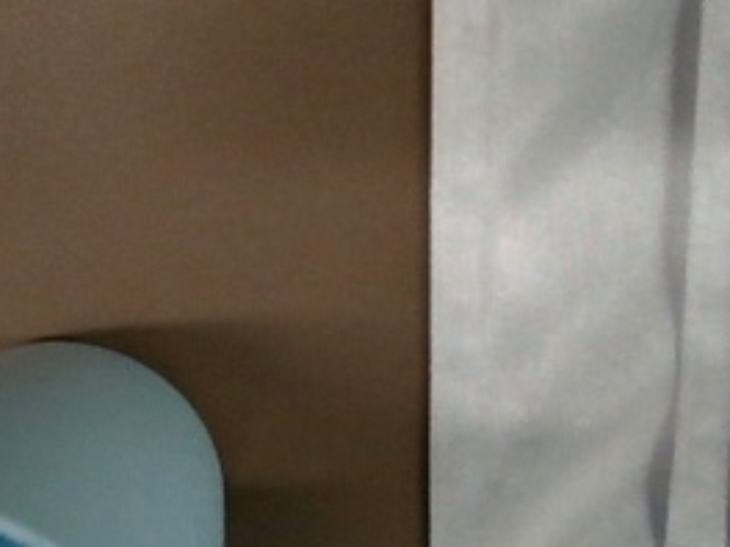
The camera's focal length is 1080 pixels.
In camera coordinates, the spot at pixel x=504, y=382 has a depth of 8 in.
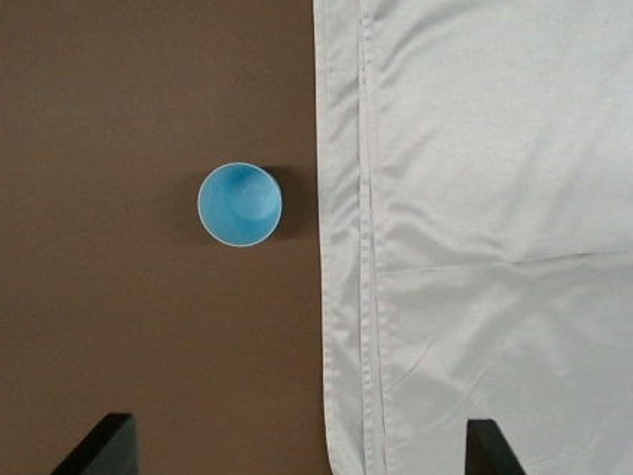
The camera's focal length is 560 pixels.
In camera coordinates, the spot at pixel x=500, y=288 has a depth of 23 in.
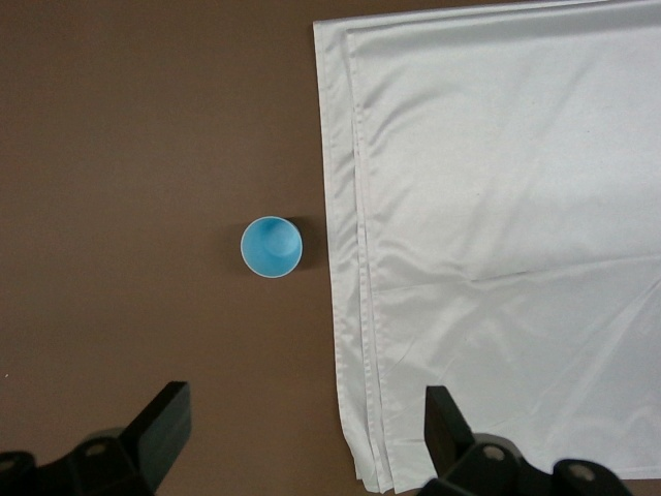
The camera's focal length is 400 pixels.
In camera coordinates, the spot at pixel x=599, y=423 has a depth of 24 in.
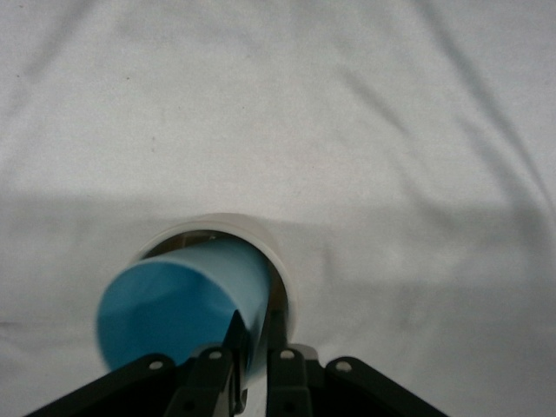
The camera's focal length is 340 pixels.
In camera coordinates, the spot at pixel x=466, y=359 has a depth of 11 in.
